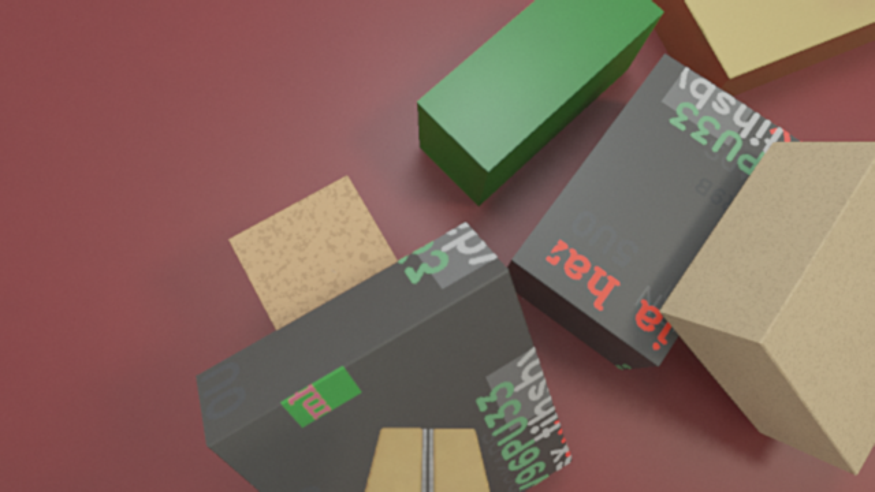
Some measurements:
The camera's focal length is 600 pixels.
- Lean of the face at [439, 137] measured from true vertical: 0°
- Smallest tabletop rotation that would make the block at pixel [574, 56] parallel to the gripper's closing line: 44°
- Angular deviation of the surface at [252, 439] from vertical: 38°
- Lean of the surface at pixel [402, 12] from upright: 90°
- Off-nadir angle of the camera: 13°
